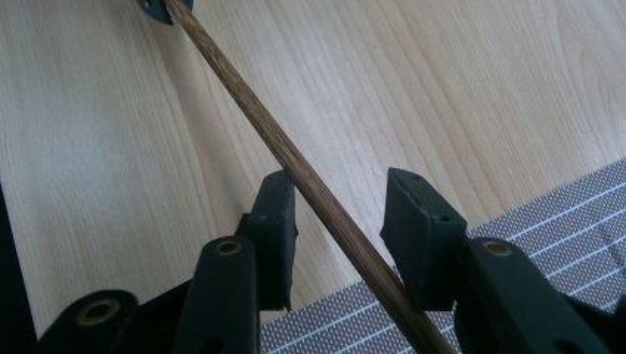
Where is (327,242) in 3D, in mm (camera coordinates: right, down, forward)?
(7, 33, 160)

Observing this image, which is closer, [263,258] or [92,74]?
[263,258]

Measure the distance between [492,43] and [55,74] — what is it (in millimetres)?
249

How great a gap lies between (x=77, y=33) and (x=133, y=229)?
0.367 feet

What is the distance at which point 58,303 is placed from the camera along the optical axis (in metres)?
0.142

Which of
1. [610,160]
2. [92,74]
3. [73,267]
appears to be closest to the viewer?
[73,267]

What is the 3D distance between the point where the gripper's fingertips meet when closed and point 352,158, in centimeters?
6.2

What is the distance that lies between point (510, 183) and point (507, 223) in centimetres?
2.3

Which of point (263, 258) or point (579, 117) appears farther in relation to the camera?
point (579, 117)

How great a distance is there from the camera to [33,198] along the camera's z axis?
15.0 centimetres

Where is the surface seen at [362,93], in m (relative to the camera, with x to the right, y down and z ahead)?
(0.028, -0.047, 0.181)

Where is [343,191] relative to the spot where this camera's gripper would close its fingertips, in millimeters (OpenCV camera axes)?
(7, 1, 55)

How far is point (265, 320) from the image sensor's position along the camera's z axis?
149mm

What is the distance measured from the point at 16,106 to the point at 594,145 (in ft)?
1.039

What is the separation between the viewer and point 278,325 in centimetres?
14.9

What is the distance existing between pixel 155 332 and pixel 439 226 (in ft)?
0.203

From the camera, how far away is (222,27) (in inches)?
7.12

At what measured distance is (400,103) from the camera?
7.15 inches

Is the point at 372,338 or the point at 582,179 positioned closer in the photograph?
the point at 372,338

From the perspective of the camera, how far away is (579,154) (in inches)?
7.36

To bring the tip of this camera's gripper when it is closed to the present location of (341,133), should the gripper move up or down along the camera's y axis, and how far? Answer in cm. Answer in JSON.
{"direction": "up", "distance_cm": 3.0}

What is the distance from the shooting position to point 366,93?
181 mm

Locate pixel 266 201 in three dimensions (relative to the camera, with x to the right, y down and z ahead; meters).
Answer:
(-0.012, 0.006, 0.084)

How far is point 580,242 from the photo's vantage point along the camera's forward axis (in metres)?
0.174

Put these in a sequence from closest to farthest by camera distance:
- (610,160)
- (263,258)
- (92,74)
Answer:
(263,258)
(92,74)
(610,160)

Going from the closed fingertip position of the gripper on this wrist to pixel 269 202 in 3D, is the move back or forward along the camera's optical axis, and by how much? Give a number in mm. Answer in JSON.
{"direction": "back", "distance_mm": 29}

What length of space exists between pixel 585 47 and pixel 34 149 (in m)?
0.322
